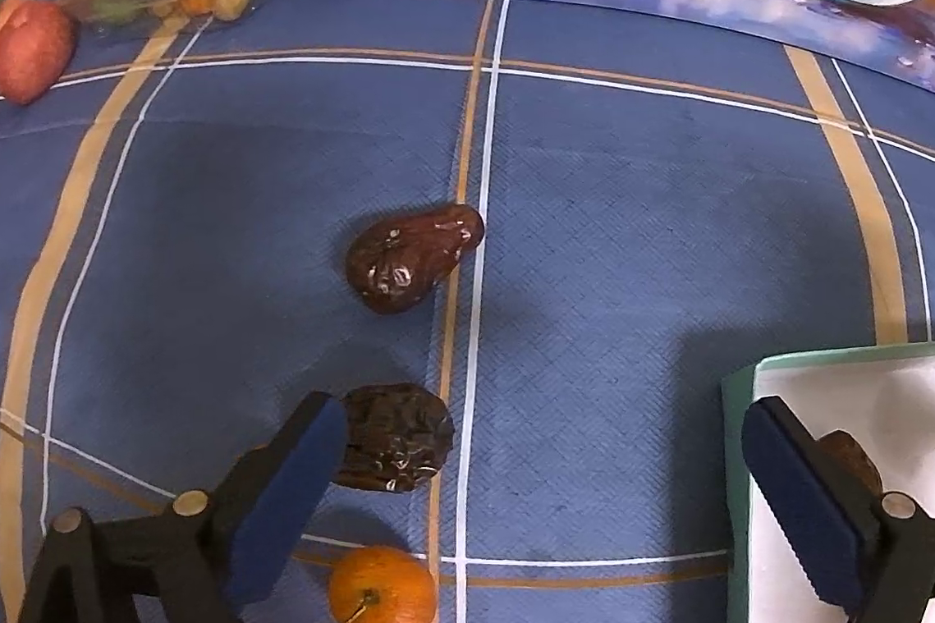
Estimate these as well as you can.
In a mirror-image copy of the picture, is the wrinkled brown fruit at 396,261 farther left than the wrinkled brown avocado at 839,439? No.
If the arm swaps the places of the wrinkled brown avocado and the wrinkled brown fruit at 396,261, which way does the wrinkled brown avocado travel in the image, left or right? Left.
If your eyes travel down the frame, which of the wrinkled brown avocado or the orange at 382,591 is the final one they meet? The orange.
